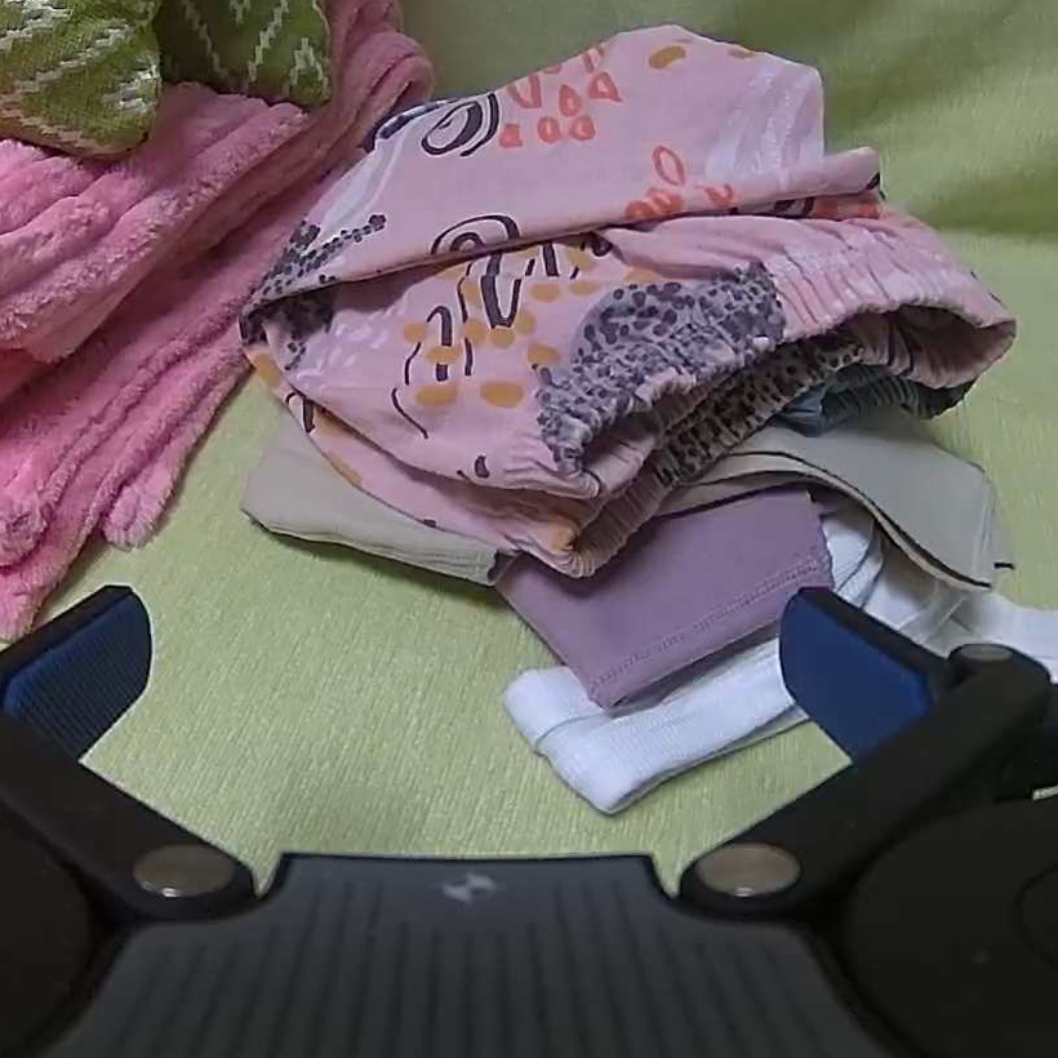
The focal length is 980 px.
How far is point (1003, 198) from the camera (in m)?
0.50
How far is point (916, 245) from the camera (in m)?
0.26
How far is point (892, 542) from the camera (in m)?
0.26
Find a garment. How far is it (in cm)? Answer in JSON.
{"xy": [568, 281], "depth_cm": 26.9}
